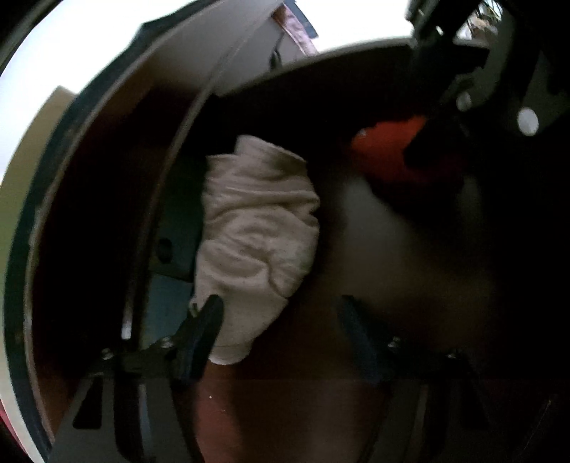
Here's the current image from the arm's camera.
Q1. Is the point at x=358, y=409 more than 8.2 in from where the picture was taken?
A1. No.

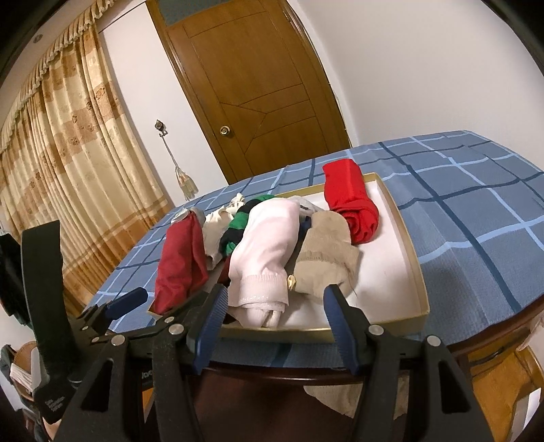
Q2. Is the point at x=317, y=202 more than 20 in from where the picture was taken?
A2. No.

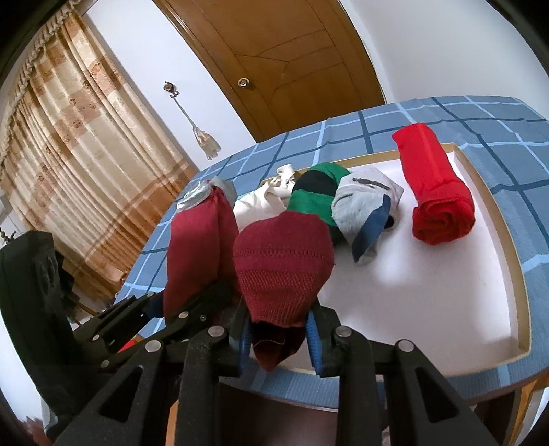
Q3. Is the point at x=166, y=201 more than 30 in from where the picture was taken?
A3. Yes.

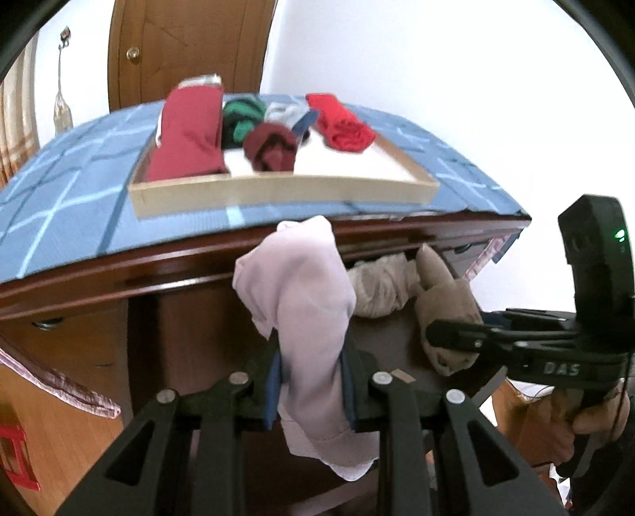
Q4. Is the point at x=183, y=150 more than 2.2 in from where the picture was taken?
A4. Yes.

